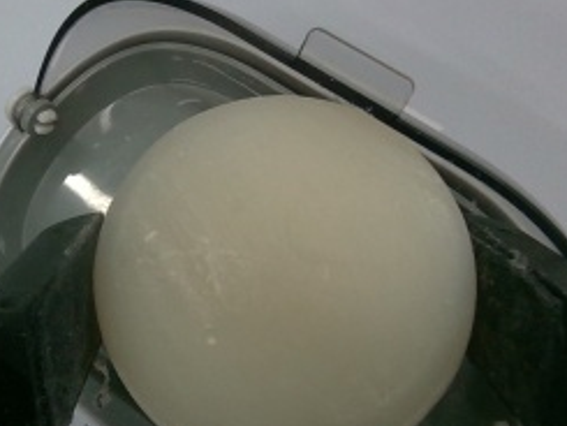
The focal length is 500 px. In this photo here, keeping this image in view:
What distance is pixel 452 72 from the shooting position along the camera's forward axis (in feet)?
0.502

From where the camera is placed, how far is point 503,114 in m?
0.150

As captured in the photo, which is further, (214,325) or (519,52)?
(519,52)

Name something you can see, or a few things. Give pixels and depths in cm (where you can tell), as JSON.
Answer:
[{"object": "grey tray", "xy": [5, 202]}, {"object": "cream ball", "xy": [285, 288], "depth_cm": 7.5}]

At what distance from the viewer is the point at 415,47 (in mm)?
155

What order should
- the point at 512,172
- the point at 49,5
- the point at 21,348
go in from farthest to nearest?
the point at 49,5
the point at 512,172
the point at 21,348

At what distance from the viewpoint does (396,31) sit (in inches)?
6.16

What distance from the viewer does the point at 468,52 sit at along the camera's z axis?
15.3 cm

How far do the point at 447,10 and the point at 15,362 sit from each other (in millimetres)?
149

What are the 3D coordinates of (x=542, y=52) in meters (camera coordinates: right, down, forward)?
(0.074, -0.046, 0.151)

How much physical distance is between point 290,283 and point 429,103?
9.7 centimetres

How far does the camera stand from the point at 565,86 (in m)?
0.149

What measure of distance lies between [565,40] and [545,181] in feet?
0.136

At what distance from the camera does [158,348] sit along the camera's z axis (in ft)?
0.252

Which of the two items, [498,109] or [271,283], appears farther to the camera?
[498,109]

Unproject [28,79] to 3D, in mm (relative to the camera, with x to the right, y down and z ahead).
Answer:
(-89, -47, 168)

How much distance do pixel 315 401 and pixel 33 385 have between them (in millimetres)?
40

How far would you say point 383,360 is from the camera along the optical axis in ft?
0.249
